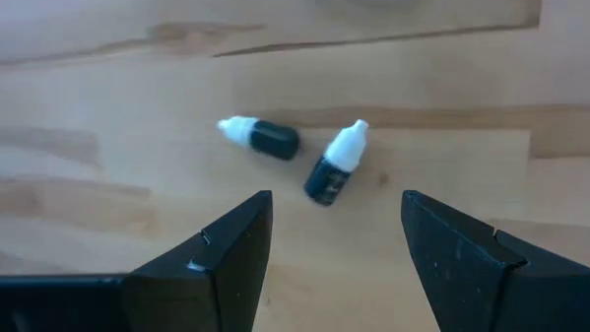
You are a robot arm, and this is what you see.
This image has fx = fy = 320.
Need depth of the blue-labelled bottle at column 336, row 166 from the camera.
16.3 cm
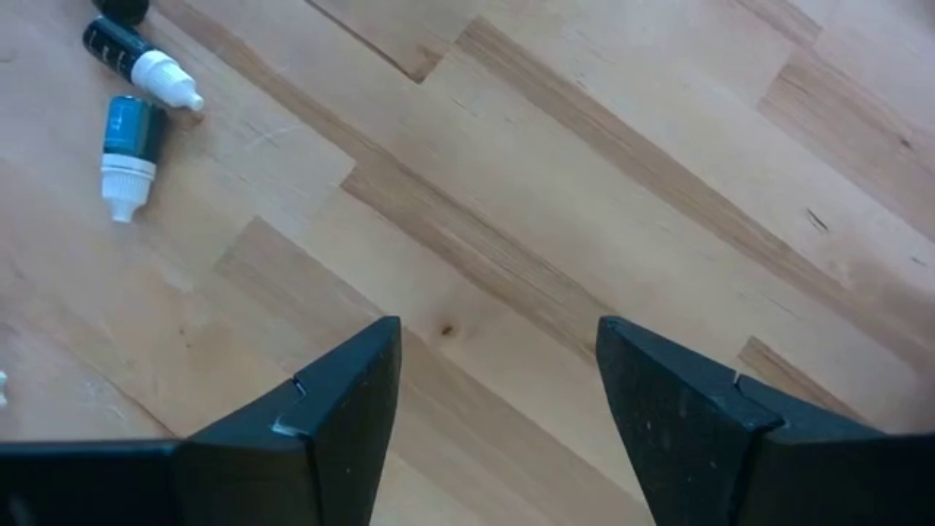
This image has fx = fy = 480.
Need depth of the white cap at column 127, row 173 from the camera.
18.3 cm
